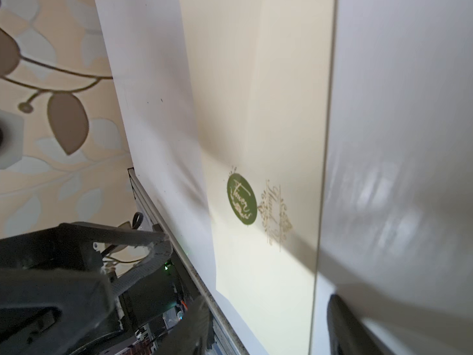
Query: left or right of the jaws: the round green sticker @ (241, 196)
Result: left
Query: please estimate depth for the round green sticker @ (241, 196)
Result: 135 millimetres
Query: Using the camera on the wrist, should the hand be nudged up or down to point right at the round green sticker @ (241, 196)?
Result: up
